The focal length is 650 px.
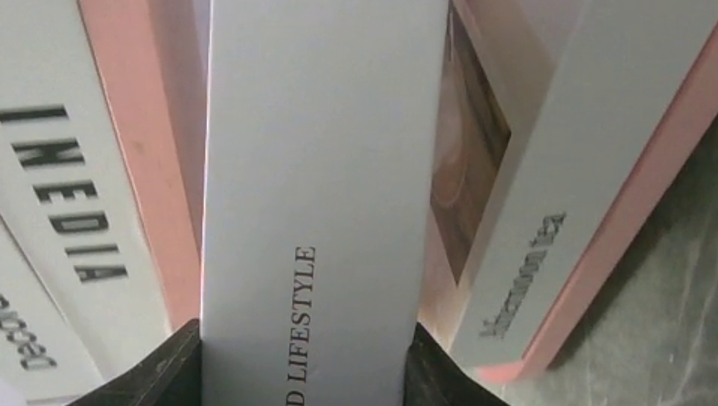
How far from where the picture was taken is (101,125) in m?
0.171

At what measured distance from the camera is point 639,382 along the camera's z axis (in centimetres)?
28.5

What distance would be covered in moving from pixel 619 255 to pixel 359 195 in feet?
0.597

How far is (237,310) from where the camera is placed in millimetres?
123

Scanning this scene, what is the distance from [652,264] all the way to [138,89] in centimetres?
21.3

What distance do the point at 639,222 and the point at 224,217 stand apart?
0.603 ft

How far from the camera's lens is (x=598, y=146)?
216mm

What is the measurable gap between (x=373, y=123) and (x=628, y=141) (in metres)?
0.130

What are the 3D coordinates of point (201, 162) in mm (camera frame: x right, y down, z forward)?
(-50, -12, 204)

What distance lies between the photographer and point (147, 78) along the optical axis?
0.162 m

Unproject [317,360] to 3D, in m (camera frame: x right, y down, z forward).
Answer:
(-0.008, 0.030, 0.123)

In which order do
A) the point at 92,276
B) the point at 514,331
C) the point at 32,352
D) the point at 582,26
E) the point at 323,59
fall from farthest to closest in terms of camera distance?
the point at 514,331
the point at 32,352
the point at 92,276
the point at 582,26
the point at 323,59

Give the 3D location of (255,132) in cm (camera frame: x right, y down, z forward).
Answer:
(-1.9, -1.3, 11.9)

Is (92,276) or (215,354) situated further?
(92,276)

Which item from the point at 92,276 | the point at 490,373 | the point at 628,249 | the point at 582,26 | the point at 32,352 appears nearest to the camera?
the point at 582,26

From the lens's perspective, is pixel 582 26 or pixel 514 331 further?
pixel 514 331

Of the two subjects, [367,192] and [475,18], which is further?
[475,18]

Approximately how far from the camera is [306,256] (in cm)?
12.1

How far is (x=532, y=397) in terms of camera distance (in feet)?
1.302

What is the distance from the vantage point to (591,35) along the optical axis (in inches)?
7.10

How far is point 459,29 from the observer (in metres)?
0.259

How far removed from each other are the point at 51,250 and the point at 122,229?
26 mm
